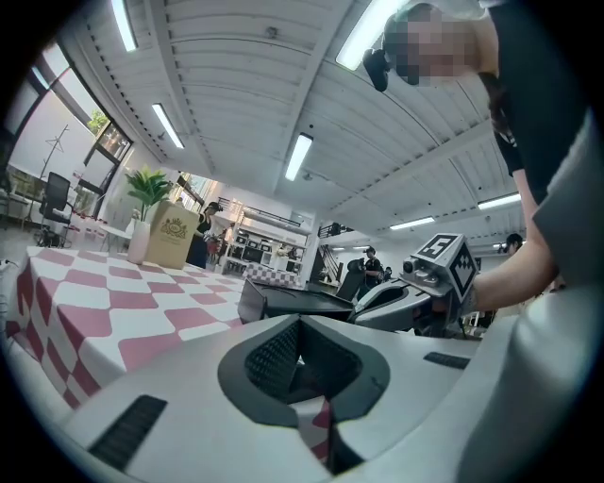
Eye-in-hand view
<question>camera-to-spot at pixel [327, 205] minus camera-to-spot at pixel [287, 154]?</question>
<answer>180 cm</answer>
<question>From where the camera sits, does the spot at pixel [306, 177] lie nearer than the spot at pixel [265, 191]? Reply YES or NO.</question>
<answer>YES</answer>
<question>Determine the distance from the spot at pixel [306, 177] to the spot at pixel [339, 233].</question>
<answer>302 cm</answer>
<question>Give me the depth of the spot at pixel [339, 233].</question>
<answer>520 cm</answer>
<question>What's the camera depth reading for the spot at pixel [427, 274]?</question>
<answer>16 cm</answer>
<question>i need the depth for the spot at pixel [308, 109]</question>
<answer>156 cm</answer>
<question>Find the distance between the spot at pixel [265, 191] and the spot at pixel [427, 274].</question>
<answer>444 cm</answer>
